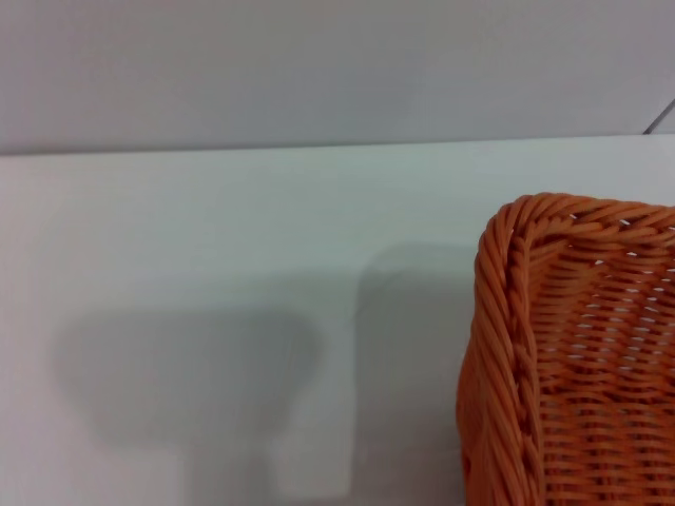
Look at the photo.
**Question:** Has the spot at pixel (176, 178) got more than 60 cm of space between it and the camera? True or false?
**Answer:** false

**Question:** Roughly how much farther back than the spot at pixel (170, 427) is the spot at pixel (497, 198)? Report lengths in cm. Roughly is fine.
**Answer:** 9 cm

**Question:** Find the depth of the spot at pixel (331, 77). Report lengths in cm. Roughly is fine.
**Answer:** 30 cm

